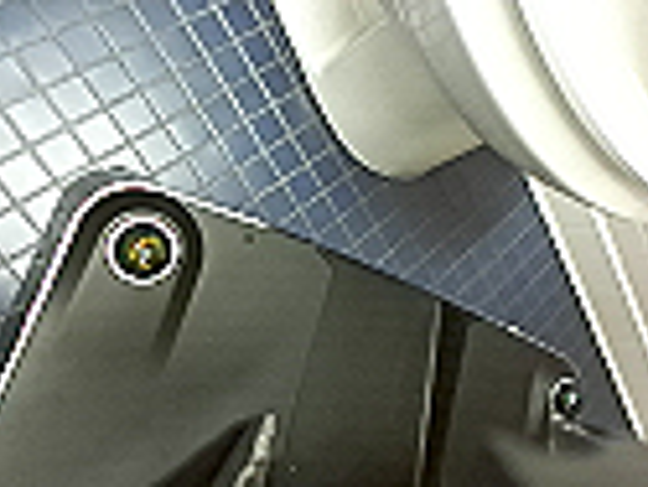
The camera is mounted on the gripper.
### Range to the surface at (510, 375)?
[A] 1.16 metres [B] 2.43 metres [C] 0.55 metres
[C] 0.55 metres

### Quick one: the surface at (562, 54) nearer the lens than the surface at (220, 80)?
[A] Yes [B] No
[A] Yes

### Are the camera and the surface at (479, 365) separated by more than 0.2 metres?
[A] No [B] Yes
[B] Yes

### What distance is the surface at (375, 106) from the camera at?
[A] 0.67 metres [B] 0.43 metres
[A] 0.67 metres

